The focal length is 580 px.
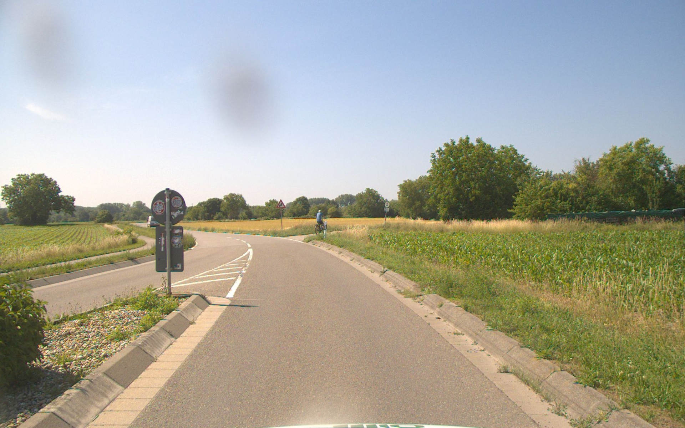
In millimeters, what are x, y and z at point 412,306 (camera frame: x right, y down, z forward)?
(1059, 1516, 9527)

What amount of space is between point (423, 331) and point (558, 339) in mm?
1897

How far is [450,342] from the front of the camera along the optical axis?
6.87m

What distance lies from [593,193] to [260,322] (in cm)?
6563

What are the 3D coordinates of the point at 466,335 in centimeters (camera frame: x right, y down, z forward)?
(150, 152, 733)

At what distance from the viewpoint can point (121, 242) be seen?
130 ft

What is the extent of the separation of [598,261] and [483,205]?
177ft

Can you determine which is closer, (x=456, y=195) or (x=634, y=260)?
(x=634, y=260)

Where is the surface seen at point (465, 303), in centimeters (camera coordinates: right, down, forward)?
(174, 132, 853)

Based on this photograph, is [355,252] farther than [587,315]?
Yes

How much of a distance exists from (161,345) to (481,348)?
3.64m

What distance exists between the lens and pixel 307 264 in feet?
57.7

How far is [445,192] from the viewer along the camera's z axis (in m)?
69.3

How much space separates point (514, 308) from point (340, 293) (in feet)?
13.4

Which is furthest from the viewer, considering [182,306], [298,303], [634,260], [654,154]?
[654,154]

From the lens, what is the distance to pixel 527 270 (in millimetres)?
14778

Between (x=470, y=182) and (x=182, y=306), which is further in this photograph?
(x=470, y=182)

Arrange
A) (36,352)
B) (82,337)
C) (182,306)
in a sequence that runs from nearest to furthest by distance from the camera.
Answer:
(36,352), (82,337), (182,306)

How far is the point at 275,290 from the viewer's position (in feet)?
38.3

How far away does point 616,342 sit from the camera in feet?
19.7

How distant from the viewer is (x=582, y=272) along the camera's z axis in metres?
13.7

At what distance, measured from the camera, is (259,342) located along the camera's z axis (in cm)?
682

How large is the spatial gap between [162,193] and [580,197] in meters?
64.1
